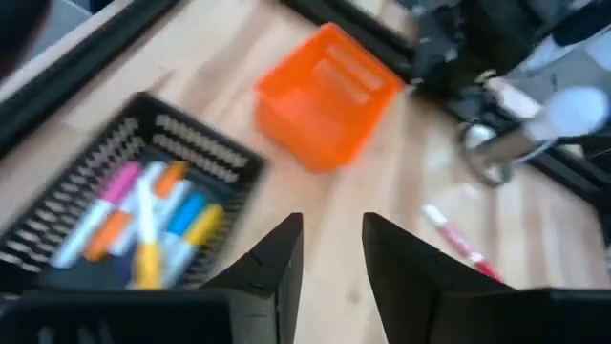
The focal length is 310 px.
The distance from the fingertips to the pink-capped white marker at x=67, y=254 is eight inches.
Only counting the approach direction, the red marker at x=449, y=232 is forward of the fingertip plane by nine inches.
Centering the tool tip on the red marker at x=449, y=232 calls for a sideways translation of six inches right.
